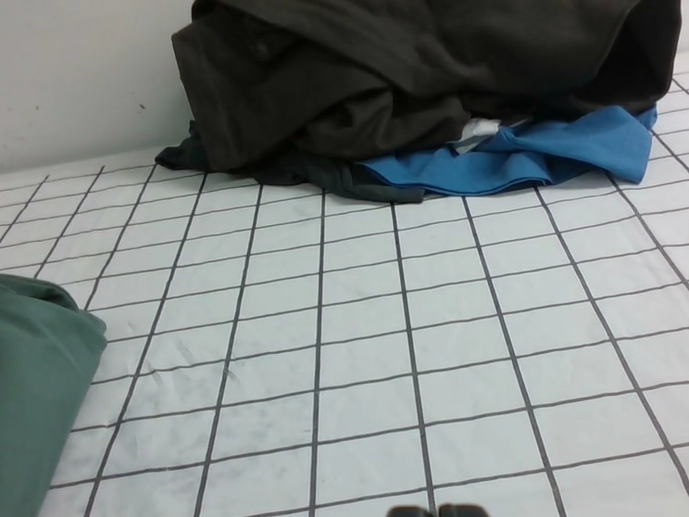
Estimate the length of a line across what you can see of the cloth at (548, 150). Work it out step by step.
Physical size ≈ 19.4 cm
Endpoints: (365, 165), (651, 142)
Size in pixels = √((651 − 365)² + (165 − 142)²) = 287 px
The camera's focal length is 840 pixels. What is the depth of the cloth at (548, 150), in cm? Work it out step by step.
Distance = focal length × physical size / size in pixels = 840 × 19.4 / 287 = 56.8 cm
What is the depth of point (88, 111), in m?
0.74
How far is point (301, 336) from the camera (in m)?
0.45
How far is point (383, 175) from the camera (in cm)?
58.1
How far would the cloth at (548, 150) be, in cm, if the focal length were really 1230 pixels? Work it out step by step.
Distance = focal length × physical size / size in pixels = 1230 × 19.4 / 287 = 83.1 cm
